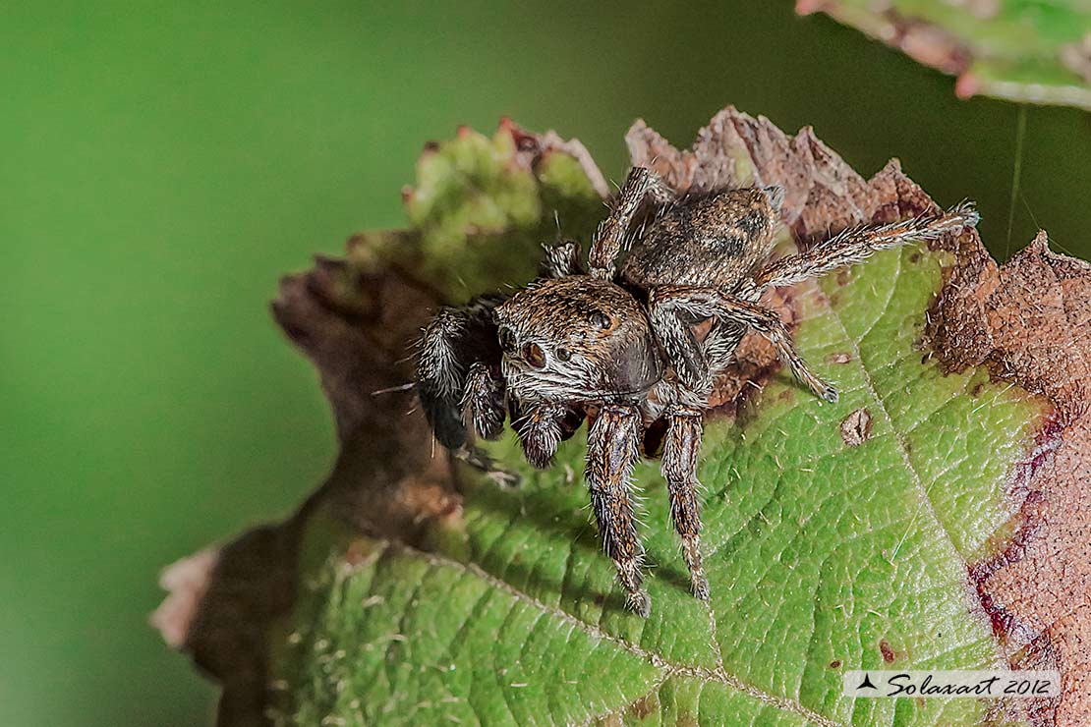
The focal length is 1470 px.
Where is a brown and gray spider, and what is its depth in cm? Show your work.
Pixel: (635, 346)
Endpoints: (456, 450), (967, 206)
Size in pixels = √((967 − 456)² + (450 − 206)²) = 566 px
Physical size ≈ 1.0 cm
Depth = focal length × physical size ÷ size in pixels = 1470 × 1.0 ÷ 566 = 2.6 cm
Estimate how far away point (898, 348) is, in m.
0.02
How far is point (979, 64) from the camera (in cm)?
2.4
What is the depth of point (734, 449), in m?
0.03
